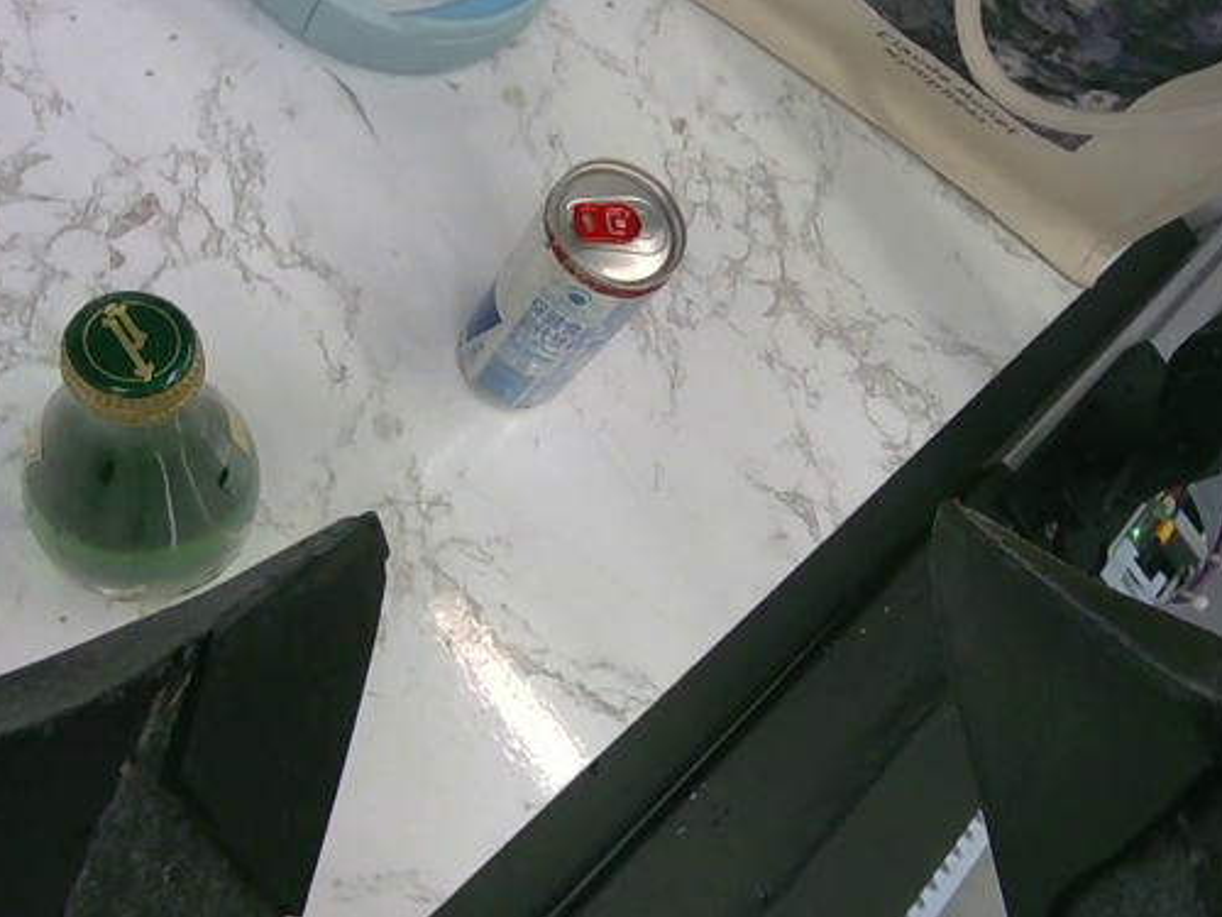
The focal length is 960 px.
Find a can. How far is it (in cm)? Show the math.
Location: (604, 243)
Endpoints: (514, 250), (623, 324)
Size in the image = √((623 - 514)² + (324 - 250)²) = 132 px
Real size ≈ 4.8 cm
Depth = focal length × real size / size in the image = 960 × 4.8 / 132 = 34.9 cm
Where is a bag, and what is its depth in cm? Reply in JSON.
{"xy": [1098, 18], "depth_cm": 45.8}
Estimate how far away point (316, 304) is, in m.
0.417
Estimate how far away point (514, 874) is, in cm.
38.0
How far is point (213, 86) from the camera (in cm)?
42.8
